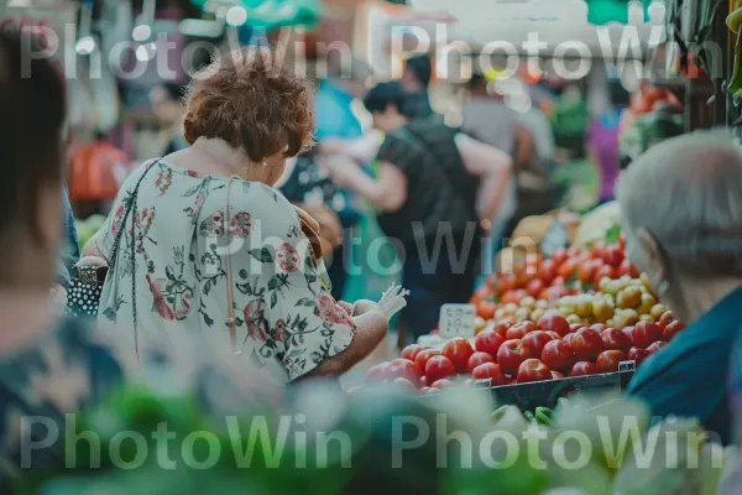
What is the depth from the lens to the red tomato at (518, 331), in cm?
343.8
